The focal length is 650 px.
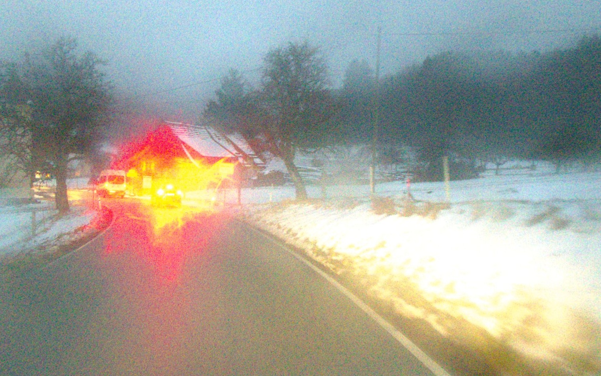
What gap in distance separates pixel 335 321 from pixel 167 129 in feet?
231

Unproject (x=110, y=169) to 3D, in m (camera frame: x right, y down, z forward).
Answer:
(-21.15, -2.00, 71.17)

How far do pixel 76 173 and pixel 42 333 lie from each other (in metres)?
38.1

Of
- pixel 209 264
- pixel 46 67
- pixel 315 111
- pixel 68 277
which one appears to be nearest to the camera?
pixel 68 277

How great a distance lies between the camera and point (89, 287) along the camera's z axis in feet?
33.5

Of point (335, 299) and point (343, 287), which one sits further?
point (343, 287)

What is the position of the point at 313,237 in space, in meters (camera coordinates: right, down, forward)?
(0.34, 1.23, 17.02)

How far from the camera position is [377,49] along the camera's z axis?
127ft

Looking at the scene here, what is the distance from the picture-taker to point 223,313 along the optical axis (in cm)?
803

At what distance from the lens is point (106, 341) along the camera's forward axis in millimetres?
6557

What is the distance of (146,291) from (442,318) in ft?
15.5

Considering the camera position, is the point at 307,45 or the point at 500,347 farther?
the point at 307,45

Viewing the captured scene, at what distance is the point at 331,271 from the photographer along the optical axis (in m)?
12.3

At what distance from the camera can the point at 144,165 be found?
72.2m

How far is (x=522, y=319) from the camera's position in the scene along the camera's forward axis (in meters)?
6.00

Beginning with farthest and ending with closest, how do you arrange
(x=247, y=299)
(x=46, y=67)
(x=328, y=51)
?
(x=46, y=67) → (x=328, y=51) → (x=247, y=299)

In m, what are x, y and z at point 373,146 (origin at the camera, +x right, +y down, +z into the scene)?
(4.37, -2.37, 39.09)

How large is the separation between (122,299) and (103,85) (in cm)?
3552

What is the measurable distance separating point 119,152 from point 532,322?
69728 millimetres

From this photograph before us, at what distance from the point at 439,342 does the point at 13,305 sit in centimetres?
573

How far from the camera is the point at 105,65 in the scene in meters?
41.4

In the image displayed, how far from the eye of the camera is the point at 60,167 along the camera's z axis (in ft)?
132

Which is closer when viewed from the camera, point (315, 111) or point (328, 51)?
point (315, 111)
